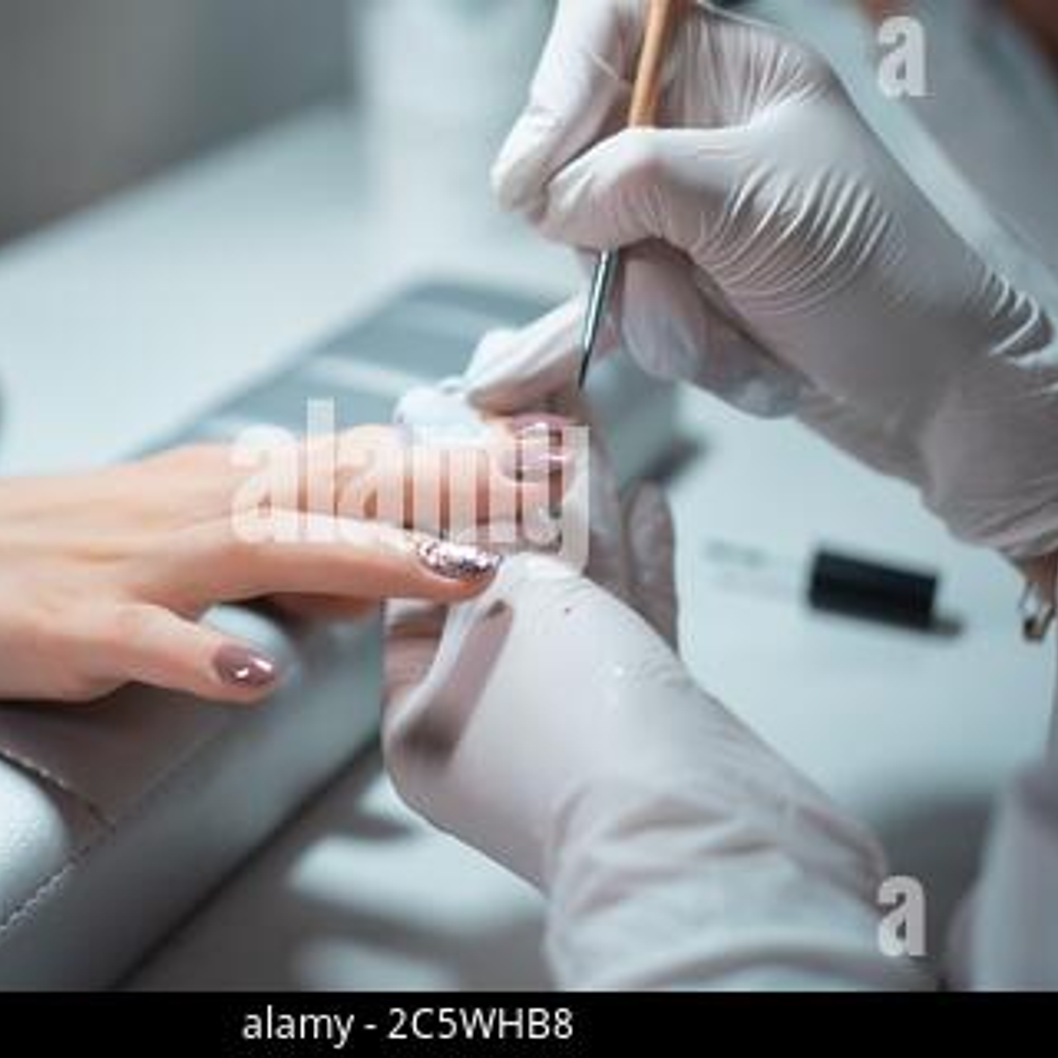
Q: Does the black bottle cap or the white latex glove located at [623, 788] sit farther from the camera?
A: the black bottle cap
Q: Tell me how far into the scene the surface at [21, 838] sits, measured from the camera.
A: approx. 22.6 in
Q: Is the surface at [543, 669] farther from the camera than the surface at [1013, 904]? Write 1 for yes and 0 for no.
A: 1
